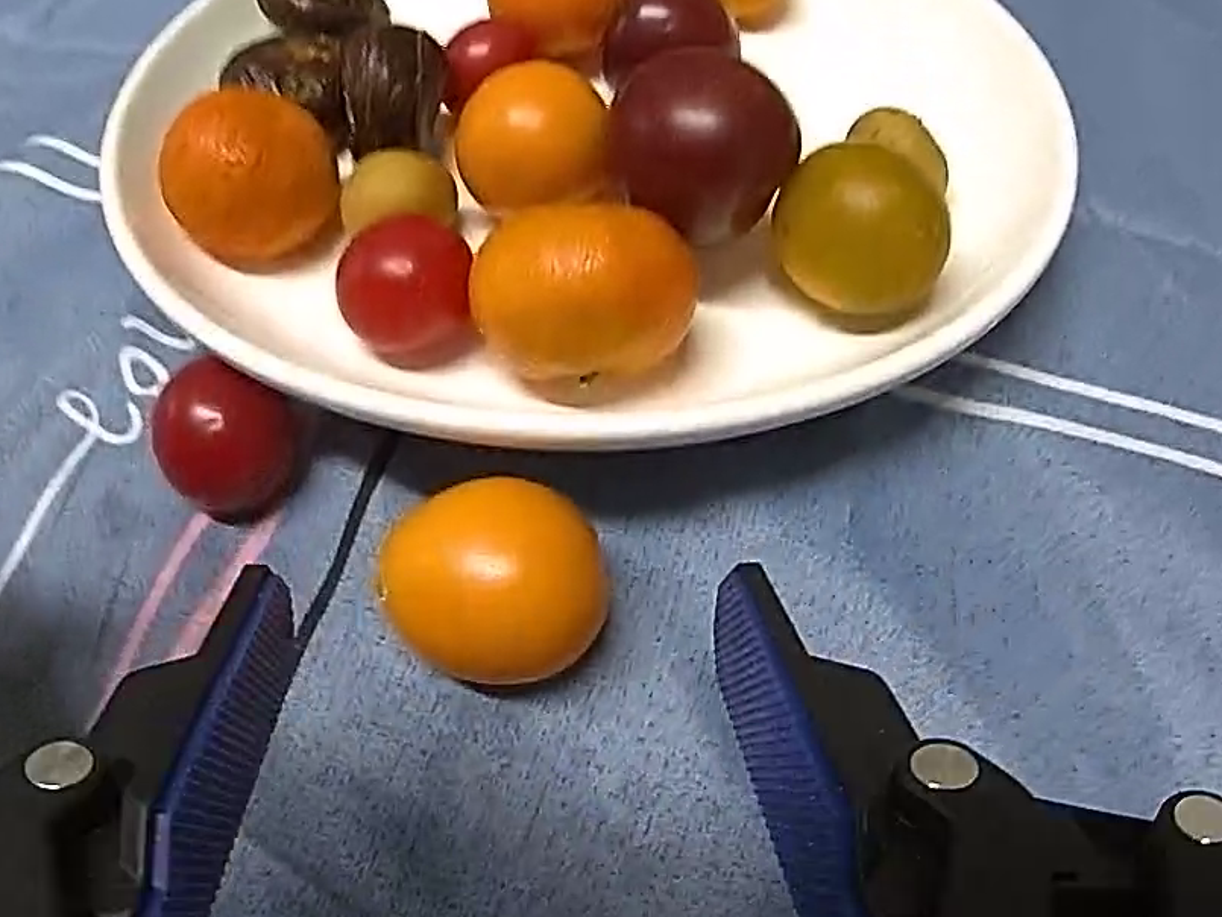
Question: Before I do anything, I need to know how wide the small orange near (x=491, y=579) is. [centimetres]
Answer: 3.8 cm.

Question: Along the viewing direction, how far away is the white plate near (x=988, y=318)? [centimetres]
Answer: 15.9 cm.

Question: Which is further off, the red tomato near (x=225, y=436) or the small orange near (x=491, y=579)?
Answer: The red tomato.

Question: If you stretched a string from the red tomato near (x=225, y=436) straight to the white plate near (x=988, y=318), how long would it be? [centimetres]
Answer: 14.7 cm.

